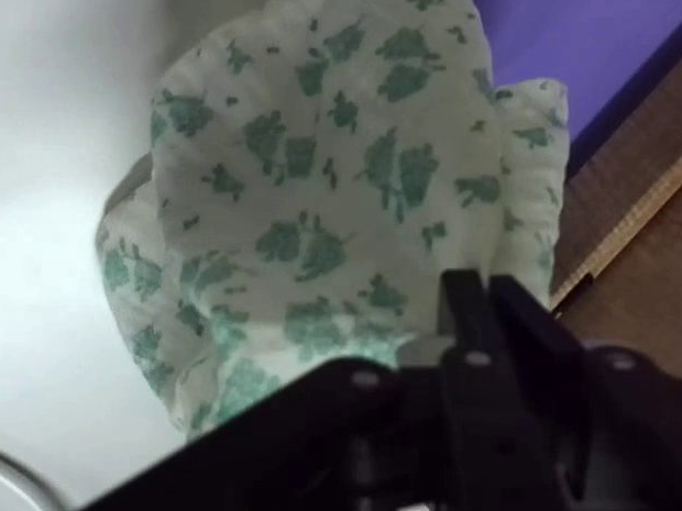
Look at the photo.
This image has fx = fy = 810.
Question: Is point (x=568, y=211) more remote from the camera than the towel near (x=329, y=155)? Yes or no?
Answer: yes

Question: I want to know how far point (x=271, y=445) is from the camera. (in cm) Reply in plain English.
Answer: Measured from the camera, point (x=271, y=445) is 10.4cm away.

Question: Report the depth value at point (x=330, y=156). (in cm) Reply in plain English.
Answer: The distance between the lens and point (x=330, y=156) is 19.9cm.

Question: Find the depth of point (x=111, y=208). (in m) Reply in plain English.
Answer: Measured from the camera, point (x=111, y=208) is 0.305m away.

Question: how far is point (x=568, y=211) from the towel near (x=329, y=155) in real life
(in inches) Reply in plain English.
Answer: The estimated distance from point (x=568, y=211) to the towel near (x=329, y=155) is 7.3in.

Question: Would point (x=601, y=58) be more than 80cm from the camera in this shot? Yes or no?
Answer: no

